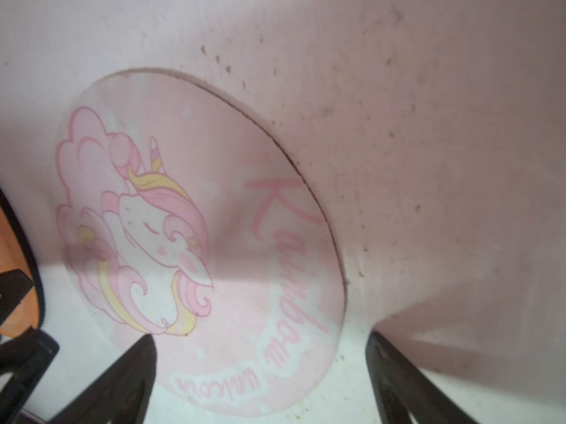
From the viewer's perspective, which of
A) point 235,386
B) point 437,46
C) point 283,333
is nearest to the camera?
point 437,46

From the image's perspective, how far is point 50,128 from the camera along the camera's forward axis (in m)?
0.12

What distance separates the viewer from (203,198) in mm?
103

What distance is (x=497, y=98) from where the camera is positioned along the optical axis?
0.07 meters

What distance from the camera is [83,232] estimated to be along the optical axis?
5.50 inches

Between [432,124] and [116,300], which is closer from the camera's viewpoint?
[432,124]

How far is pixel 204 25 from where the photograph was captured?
3.15 inches

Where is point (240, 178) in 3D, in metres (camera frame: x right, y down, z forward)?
(-0.017, -0.013, 0.094)

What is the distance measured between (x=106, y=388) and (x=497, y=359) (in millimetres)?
121

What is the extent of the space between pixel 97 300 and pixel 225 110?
162mm

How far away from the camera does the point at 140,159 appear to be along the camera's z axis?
0.352 feet

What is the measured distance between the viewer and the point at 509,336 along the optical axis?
0.08 m

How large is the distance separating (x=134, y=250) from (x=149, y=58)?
0.09 m

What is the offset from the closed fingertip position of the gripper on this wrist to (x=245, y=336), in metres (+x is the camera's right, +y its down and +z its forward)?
(-0.013, 0.009, 0.027)

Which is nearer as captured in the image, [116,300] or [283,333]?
[283,333]

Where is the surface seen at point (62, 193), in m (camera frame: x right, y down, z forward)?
(-0.134, -0.011, 0.135)

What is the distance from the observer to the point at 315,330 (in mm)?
106

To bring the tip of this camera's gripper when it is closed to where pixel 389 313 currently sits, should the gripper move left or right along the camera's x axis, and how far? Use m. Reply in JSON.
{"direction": "right", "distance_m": 0.046}

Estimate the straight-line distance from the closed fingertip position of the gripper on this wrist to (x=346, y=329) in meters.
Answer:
0.03

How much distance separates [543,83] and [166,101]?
115mm

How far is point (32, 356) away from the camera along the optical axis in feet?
0.33

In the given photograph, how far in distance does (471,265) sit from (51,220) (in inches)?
8.86

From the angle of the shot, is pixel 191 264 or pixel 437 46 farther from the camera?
pixel 191 264

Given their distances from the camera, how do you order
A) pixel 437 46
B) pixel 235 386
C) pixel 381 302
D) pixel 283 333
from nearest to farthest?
1. pixel 437 46
2. pixel 381 302
3. pixel 283 333
4. pixel 235 386

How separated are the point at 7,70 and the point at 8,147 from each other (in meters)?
0.05

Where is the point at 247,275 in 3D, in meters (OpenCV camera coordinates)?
(-0.017, 0.027, 0.109)

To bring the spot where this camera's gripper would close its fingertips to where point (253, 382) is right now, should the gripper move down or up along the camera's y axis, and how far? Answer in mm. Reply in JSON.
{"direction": "down", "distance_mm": 38}
